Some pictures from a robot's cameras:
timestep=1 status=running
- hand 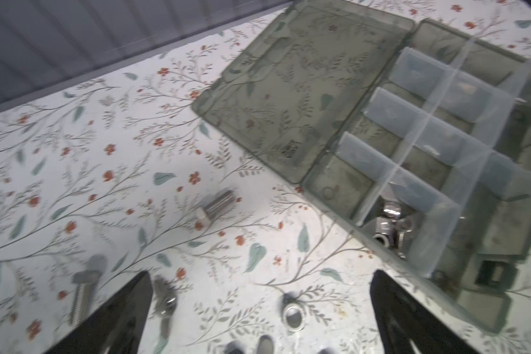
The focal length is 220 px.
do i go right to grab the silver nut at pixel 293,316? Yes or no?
Yes
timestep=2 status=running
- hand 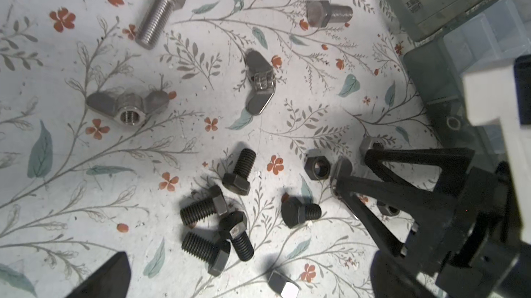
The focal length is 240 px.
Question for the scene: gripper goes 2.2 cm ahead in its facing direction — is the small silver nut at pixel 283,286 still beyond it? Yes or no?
Yes
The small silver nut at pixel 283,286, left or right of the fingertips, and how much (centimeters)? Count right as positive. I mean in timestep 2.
+2.7
